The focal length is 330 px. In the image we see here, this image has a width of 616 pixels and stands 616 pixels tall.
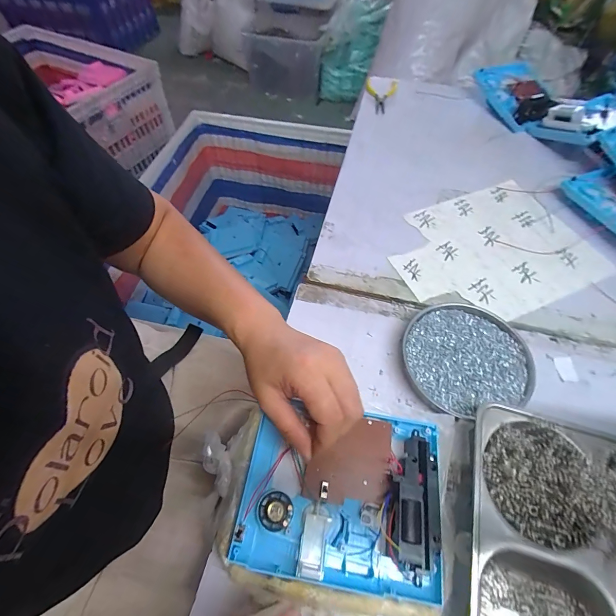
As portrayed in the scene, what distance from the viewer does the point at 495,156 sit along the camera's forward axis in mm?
604

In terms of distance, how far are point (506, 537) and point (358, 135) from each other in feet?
2.04

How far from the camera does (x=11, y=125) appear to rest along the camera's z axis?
0.599ft

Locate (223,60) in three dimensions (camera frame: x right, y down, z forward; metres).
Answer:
(-0.577, -1.684, 2.277)

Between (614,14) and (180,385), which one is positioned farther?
(614,14)

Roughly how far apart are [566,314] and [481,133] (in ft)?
1.38

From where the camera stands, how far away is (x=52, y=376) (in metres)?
0.19

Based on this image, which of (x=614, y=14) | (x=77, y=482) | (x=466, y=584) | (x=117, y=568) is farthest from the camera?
(x=614, y=14)

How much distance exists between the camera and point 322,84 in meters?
1.93

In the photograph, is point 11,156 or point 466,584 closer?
point 11,156

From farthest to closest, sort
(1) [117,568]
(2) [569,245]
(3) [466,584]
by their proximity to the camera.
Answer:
(2) [569,245], (1) [117,568], (3) [466,584]

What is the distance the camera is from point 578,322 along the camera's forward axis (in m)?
0.41

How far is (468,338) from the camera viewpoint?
1.287 feet

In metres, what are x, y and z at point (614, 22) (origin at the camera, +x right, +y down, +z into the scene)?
(1.240, -1.156, 1.352)

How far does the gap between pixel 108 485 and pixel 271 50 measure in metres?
2.31

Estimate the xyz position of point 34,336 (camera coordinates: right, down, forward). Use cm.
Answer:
(-14.8, 1.5, 18.1)

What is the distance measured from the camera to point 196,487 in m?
0.40

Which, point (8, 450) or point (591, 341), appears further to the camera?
point (591, 341)

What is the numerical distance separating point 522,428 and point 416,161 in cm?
49.5

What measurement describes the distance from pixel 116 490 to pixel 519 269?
21.97 inches

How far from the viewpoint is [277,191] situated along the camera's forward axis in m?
1.34

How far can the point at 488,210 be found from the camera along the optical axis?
0.52 metres

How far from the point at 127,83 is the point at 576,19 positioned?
1951 millimetres
